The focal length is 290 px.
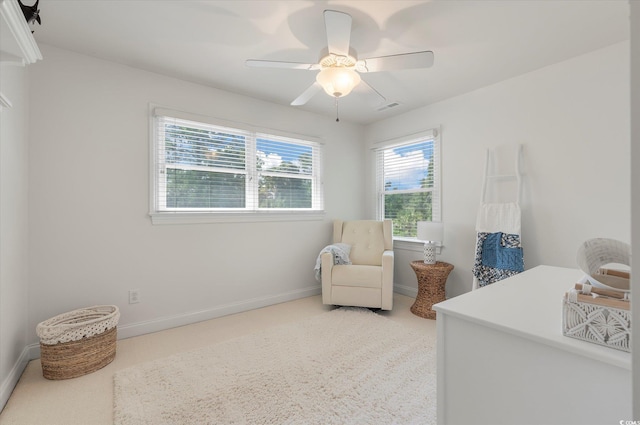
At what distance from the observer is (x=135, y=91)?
262 centimetres

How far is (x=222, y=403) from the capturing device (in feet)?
5.52

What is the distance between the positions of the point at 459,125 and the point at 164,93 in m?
3.12

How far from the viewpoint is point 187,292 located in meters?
2.89

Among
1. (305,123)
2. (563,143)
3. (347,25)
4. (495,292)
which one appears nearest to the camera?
(495,292)

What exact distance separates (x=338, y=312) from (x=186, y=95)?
9.03 feet

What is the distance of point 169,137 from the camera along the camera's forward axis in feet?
9.31

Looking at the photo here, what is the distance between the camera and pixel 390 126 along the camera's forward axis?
401 cm

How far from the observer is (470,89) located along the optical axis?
10.0ft

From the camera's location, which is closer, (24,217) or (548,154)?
(24,217)

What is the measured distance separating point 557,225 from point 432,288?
1249 millimetres

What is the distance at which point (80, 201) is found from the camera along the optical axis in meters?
2.38

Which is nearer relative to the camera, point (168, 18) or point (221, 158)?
point (168, 18)

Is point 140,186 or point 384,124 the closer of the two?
point 140,186

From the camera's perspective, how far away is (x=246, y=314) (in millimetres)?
3137

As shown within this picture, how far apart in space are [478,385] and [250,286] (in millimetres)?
2741

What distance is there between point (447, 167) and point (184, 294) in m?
3.20

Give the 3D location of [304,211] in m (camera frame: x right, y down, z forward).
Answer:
(-0.20, -0.01, 3.72)

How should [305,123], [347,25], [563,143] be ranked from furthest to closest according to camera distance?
[305,123], [563,143], [347,25]

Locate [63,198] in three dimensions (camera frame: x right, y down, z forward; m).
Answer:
(-2.08, -0.11, 2.32)

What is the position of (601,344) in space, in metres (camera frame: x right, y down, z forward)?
(0.71, 0.33, 0.72)

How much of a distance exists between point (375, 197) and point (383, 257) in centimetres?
138

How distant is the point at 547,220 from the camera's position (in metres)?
2.62
